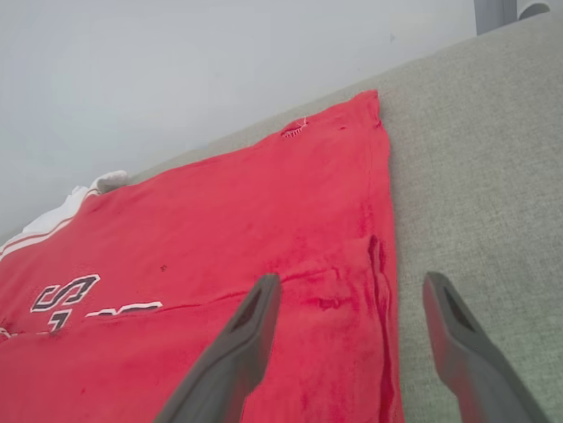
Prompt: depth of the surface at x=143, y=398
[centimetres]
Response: 18.3

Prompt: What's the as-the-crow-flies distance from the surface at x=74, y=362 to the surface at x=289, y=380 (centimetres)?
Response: 14.1

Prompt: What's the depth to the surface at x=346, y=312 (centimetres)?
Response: 16.4

